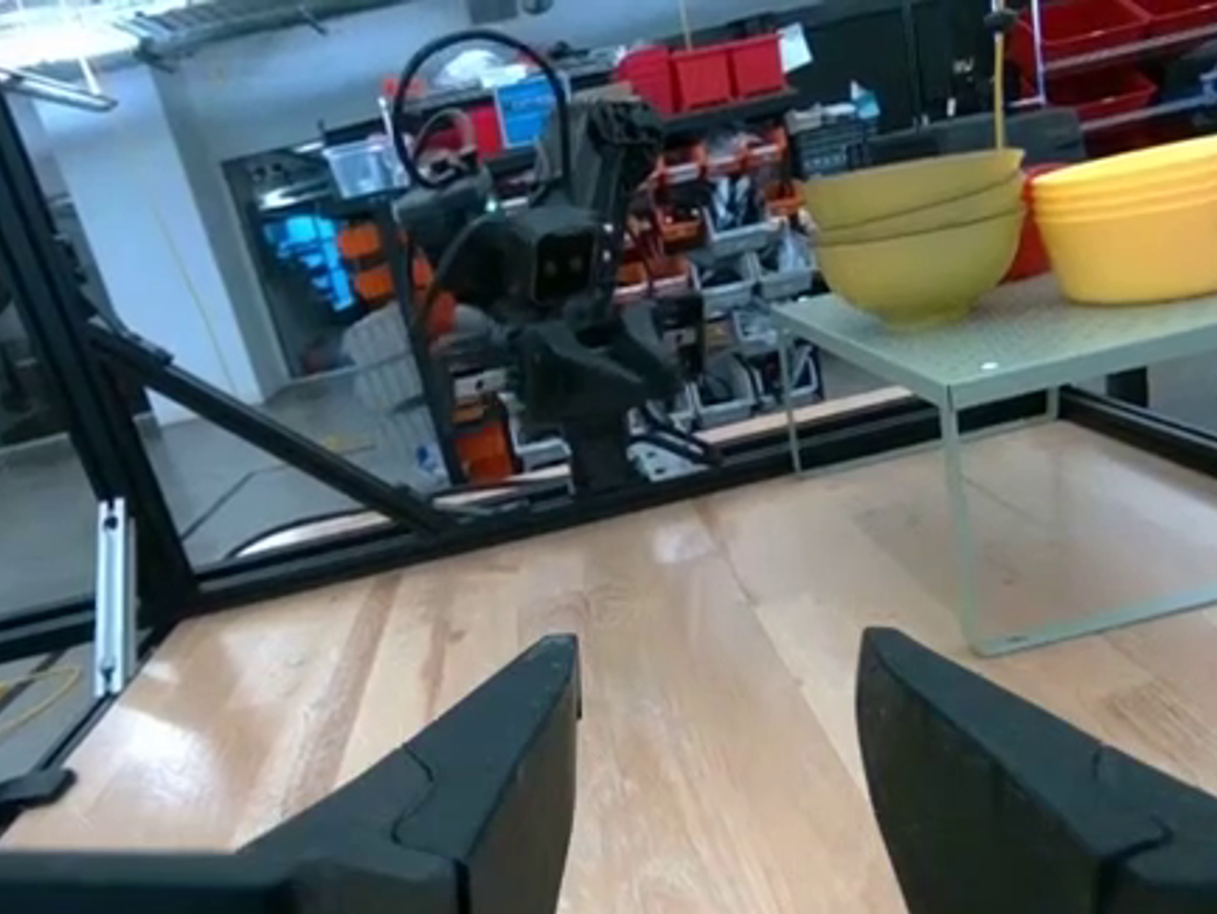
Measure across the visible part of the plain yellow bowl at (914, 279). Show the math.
Physical size ≈ 9.2 cm
Opposite edges: (834, 291), (1011, 261)
Size in the image = √((1011 − 834)² + (291 − 261)²) = 180 px
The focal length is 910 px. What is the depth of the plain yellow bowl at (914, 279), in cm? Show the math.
Depth = focal length × physical size ÷ size in the image = 910 × 9.2 ÷ 180 = 46.5 cm
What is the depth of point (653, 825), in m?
0.37
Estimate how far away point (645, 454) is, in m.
0.77
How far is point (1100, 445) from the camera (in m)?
0.65
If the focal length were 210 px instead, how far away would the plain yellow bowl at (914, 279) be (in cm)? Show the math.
Depth = focal length × physical size ÷ size in the image = 210 × 9.2 ÷ 180 = 10.7 cm
